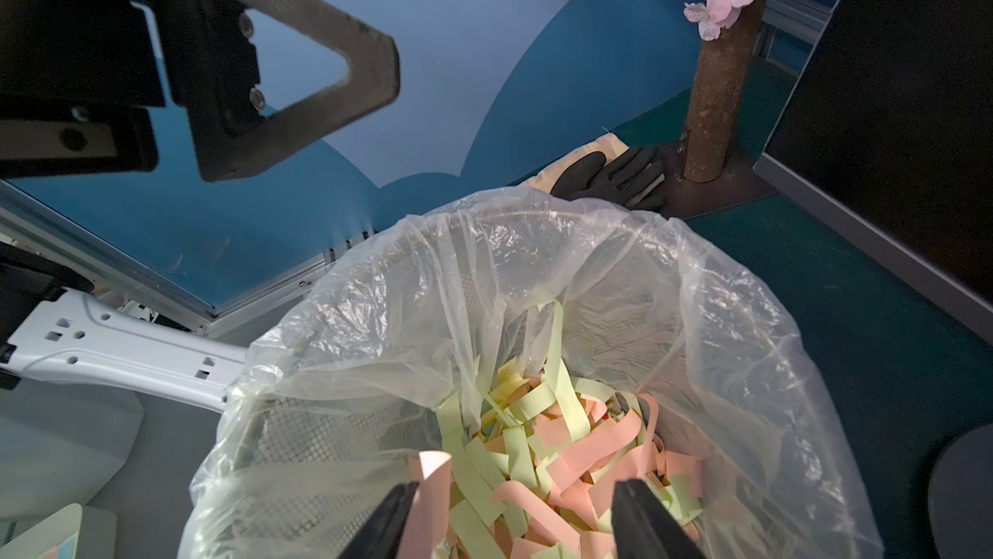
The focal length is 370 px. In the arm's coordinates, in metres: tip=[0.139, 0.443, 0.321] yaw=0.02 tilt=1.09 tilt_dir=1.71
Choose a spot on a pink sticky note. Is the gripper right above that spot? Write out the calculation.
Pink sticky note: pixel (433, 495)
Going straight down, the gripper lands at: (575, 547)
Error right in the picture ~ -0.020 m
Error up in the picture ~ 0.001 m
Picture right, in the arm's axes = (cos(yaw), sin(yaw)) = (cos(0.02), sin(0.02)) = (1.000, 0.020)
Picture up, in the arm's axes = (-sin(yaw), cos(yaw)) = (-0.020, 1.000)
Move = error right * picture right + error up * picture up = -0.020 * (1.000, 0.020) + 0.001 * (-0.020, 1.000) = (-0.020, 0.001) m
Target = tip + move = (0.139, 0.443) + (-0.020, 0.001) = (0.119, 0.444) m
Length of the move = sqrt((-0.020)**2 + 0.001**2) = 0.02002 m
Lined up (within 0.02 m)? 0.02002 >= 0.02, so no
